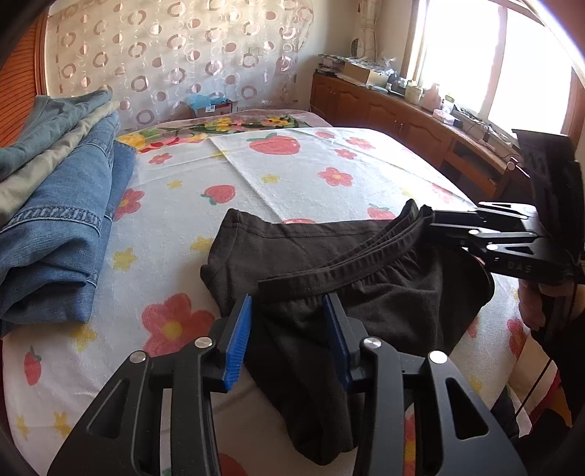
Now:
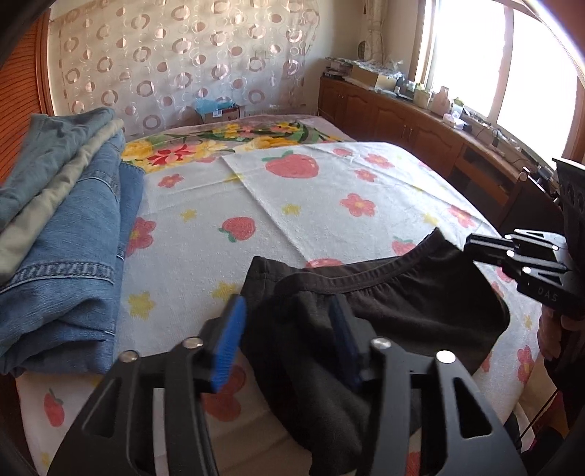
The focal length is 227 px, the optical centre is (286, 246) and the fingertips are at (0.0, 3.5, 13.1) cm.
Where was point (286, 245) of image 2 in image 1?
[262, 207]
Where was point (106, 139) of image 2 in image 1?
[104, 116]
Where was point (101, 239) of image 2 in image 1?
[93, 192]
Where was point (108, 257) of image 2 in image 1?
[97, 208]
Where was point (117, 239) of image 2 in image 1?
[107, 198]
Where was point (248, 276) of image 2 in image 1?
[222, 225]
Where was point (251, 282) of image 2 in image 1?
[224, 230]
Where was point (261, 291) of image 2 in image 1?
[233, 238]
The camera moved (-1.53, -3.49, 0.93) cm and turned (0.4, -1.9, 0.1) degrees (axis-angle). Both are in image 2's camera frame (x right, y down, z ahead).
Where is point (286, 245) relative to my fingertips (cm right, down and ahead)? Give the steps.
Match in image 1: (262, 207)
Lens distortion: small
With the camera's turn undone = (262, 207) rotated by (-0.4, 1.9, -0.1) degrees = (270, 209)
Disparity in y = 209 - 245 = -36 px
Pixels from centre = 209 - 246 = -37 px
Depth = (focal length * move down - pixels from centre * move ahead) / disparity = (227 * (-3.49) - (-37) * 0.93) / (-36) = (-792.23 - (-34.41)) / (-36) = -757.82 / (-36) = 21.1 cm
Right of the camera = (x - centre x) * depth / focal length = (286 - 286) * 21.1 / 227 = 0.0 cm
Down from the camera = (y - centre y) * depth / focal length = (245 - 246) * 21.1 / 227 = -0.1 cm
From the fingertips = (right, down, depth) - fingertips = (0.0, -0.1, 21.1) - (0.0, 3.5, 13.1) = (0.0, -3.6, 8.0) cm
Between the fingers? no
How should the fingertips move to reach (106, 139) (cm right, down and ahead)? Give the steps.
Match in image 1: (104, 116)
Lens distortion: too large to triangulate
Estimated depth ~ 15.6 cm
Right of the camera ~ -18.2 cm
Down from the camera ~ -10.9 cm
From the fingertips = (right, down, depth) - fingertips = (-18.2, -10.9, 15.6) - (0.0, 3.5, 13.1) = (-18.2, -14.4, 2.5) cm
Between the fingers? no
